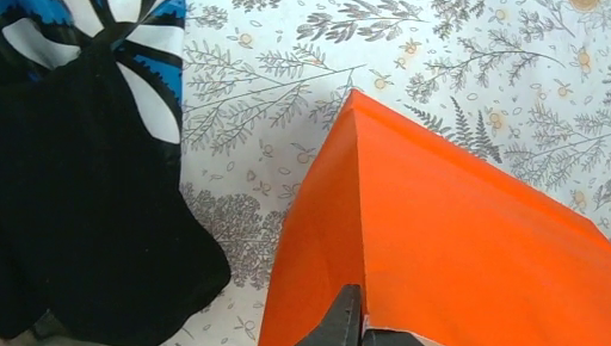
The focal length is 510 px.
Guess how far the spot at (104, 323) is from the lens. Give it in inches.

11.8

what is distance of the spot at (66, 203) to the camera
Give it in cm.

27.3

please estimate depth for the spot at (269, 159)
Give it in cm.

38.8

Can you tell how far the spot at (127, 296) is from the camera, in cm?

30.0

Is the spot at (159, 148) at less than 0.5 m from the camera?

yep

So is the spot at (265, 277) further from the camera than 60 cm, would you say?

nope

